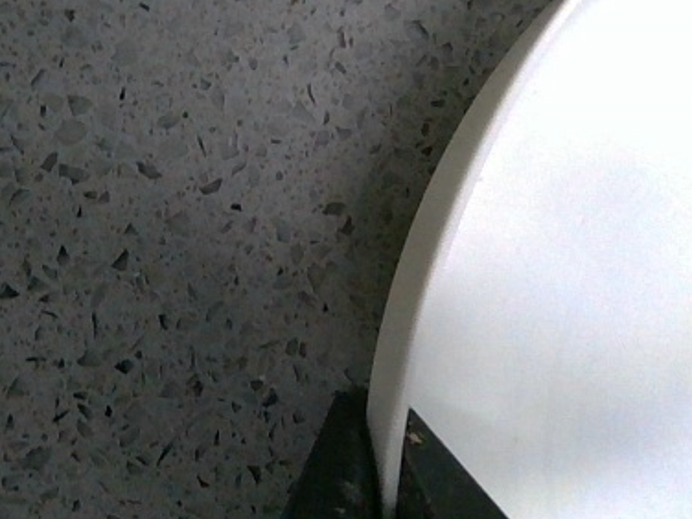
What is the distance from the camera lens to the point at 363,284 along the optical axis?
0.102 m

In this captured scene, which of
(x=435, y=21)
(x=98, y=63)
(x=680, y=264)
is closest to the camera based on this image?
(x=98, y=63)

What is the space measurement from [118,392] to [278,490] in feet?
0.086

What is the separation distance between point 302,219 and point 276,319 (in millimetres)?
14

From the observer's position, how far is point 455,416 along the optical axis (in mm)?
107

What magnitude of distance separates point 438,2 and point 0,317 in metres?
0.072

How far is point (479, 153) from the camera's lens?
9.2 cm

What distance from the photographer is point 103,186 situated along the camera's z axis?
0.085 meters

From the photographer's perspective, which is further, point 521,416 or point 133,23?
point 521,416

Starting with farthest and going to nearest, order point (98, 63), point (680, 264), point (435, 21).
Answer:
point (680, 264) → point (435, 21) → point (98, 63)

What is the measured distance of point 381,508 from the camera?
0.085 m

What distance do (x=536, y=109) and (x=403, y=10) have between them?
0.97 inches

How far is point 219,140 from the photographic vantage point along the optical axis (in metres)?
0.091

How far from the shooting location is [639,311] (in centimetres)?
12.4

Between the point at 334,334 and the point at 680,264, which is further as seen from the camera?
the point at 680,264

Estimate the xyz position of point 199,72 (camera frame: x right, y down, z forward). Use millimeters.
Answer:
(-18, -23, 89)

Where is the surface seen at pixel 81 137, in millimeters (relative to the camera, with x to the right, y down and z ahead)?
(-30, -14, 83)

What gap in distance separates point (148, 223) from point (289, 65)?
0.028 meters

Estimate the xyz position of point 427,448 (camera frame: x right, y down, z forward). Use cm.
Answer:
(1.0, 2.2, 8.7)

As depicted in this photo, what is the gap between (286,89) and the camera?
0.095 metres

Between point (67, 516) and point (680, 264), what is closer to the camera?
point (67, 516)

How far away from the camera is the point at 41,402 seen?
8.3cm

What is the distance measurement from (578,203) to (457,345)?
0.099ft
